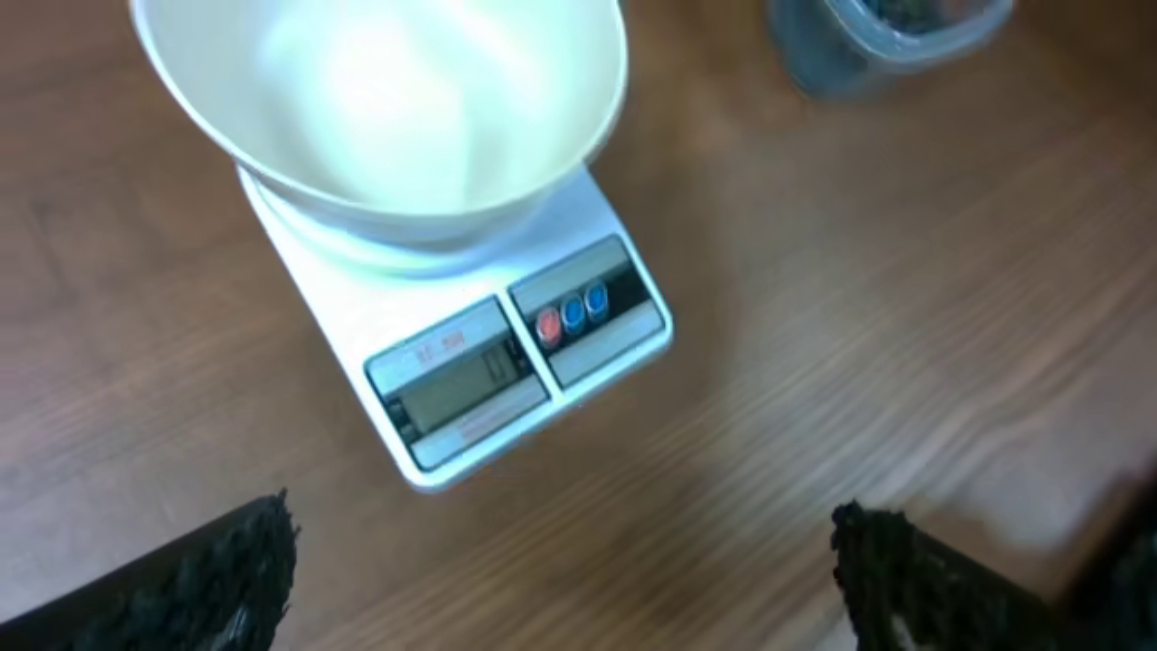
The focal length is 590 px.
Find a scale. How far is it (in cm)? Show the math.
Location: (483, 331)
Endpoints: (327, 338), (597, 188)
Span in pixels = sqrt((597 - 327)**2 + (338 - 188)**2) = 309 px
Real span ~ 15.0 cm
Depth = focal length * real span / span in pixels = 590 * 15.0 / 309 = 28.6 cm
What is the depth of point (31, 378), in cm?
23.1
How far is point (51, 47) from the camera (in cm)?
26.6
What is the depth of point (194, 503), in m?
0.237
